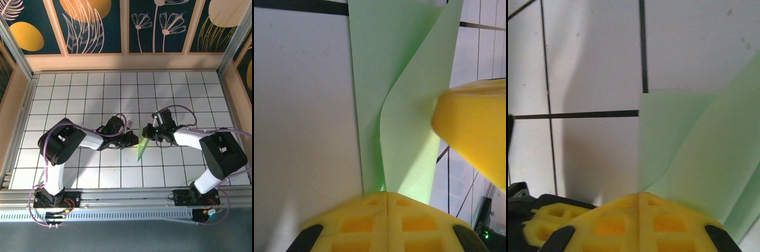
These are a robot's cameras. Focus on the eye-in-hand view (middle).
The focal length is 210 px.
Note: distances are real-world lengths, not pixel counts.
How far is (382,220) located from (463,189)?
0.212 meters

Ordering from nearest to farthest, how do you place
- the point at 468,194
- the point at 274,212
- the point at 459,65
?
the point at 274,212, the point at 459,65, the point at 468,194

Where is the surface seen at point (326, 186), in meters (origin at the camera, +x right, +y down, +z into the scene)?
(-0.019, 0.022, 0.075)

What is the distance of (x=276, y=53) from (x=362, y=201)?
59mm

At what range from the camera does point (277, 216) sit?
61 mm

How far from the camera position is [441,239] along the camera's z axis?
0.191 feet

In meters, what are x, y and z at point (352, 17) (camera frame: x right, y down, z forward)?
(-0.010, -0.040, 0.076)

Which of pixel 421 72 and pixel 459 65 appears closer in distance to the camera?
pixel 421 72

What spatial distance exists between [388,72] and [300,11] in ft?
0.154

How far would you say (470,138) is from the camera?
72 millimetres

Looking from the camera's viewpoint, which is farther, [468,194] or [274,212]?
[468,194]

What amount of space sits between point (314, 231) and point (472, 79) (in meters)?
0.219

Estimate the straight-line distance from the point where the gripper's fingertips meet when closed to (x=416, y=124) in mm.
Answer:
44

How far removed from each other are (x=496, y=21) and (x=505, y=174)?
0.321 m

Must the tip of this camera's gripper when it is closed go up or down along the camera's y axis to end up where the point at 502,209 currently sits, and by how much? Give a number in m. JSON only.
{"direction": "down", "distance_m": 0.226}

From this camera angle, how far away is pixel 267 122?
5.6cm

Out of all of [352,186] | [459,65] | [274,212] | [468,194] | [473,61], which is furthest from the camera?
[468,194]

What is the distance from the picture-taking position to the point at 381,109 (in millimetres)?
96

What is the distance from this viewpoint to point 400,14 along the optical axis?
0.329ft

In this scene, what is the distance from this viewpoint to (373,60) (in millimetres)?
88

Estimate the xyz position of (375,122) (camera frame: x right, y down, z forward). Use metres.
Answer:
(-0.002, -0.002, 0.094)

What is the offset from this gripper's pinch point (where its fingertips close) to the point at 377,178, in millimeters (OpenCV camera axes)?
(-3, -10, 6)

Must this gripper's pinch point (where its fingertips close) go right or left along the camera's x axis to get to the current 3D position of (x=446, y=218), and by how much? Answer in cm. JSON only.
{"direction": "right", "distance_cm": 2.0}

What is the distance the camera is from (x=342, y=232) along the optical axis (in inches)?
2.43

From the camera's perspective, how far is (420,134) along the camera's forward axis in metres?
0.116

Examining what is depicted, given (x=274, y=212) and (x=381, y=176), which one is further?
(x=381, y=176)

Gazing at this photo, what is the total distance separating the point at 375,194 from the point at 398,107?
4.2 centimetres
